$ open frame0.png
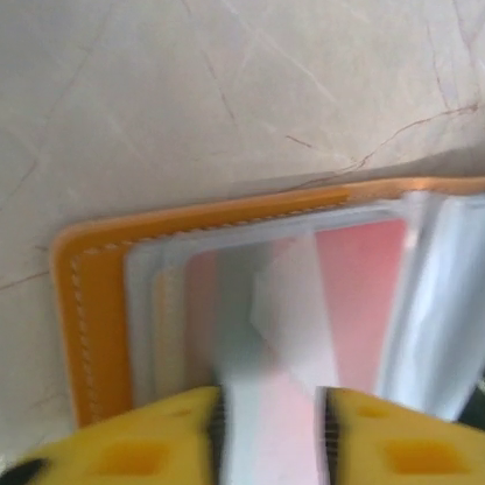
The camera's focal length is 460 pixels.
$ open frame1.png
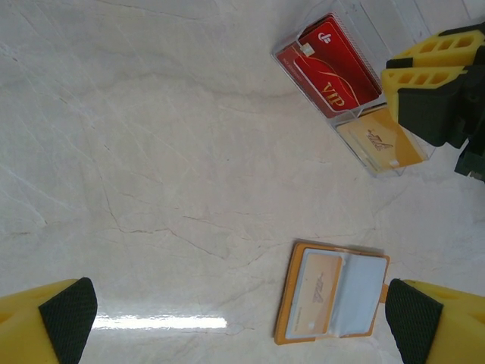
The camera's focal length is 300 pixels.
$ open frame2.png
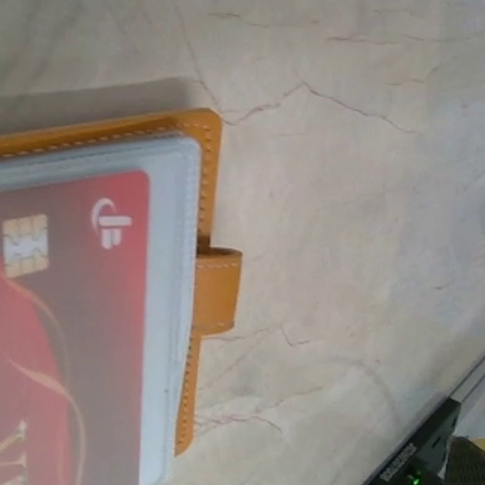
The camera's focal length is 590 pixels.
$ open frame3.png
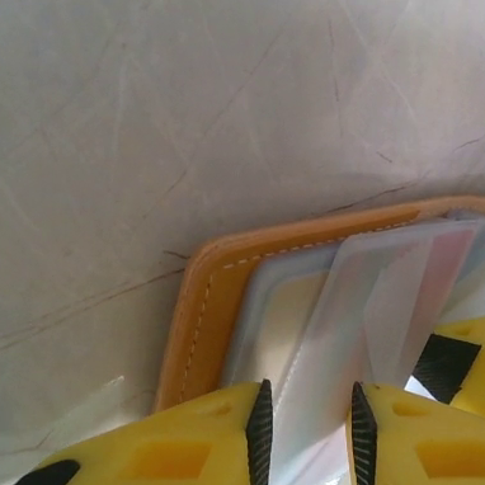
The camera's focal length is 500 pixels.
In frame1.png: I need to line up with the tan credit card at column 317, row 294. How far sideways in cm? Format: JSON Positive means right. {"right_cm": 8.4}
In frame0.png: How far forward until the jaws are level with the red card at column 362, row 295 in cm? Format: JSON {"value_cm": 2.2}
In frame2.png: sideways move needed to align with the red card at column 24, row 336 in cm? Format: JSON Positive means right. {"right_cm": -3.6}
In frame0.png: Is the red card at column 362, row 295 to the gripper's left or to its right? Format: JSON {"value": "right"}
